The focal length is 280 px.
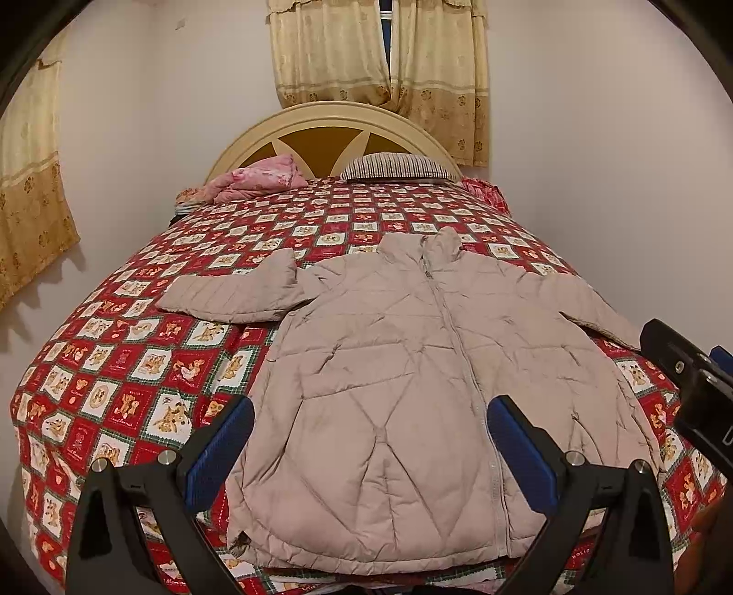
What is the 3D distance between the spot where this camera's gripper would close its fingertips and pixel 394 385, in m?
0.173

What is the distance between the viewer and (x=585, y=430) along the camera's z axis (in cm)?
22.3

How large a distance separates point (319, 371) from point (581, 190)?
1777 millimetres

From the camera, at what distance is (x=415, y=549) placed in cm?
16.4

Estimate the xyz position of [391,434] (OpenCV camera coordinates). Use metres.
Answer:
(0.020, 0.109, 0.245)

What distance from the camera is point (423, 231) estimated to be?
2.611 feet

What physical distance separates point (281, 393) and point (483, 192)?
1.657 metres

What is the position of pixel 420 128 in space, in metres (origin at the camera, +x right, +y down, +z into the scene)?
(0.315, -1.165, 1.459)

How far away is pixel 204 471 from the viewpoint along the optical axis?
0.062 metres

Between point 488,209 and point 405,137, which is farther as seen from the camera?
point 405,137

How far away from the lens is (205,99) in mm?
1222

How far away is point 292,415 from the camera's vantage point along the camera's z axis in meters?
0.263

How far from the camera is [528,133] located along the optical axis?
145.7 centimetres

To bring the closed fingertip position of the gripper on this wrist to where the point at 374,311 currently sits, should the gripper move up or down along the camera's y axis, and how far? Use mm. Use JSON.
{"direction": "up", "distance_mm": 41}

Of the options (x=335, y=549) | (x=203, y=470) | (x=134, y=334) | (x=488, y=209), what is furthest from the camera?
(x=488, y=209)

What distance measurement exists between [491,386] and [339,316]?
23.1cm

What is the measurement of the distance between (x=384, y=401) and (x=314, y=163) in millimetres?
1698

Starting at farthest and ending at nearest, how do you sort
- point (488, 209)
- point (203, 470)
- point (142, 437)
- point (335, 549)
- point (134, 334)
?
1. point (488, 209)
2. point (134, 334)
3. point (142, 437)
4. point (335, 549)
5. point (203, 470)

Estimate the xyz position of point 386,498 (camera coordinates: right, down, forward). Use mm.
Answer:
(14, 148, 195)

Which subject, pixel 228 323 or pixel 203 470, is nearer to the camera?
pixel 203 470

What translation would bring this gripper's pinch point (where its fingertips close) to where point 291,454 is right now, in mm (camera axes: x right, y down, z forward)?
(-71, 90, 97)

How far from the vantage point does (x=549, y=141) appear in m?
1.340

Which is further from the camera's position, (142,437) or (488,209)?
(488,209)

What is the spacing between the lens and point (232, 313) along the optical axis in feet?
1.486

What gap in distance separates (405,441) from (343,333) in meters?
0.177

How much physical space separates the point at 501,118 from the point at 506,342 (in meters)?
1.870

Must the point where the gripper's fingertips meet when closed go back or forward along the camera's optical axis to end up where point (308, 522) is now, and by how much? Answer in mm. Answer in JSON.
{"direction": "forward", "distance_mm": 46}
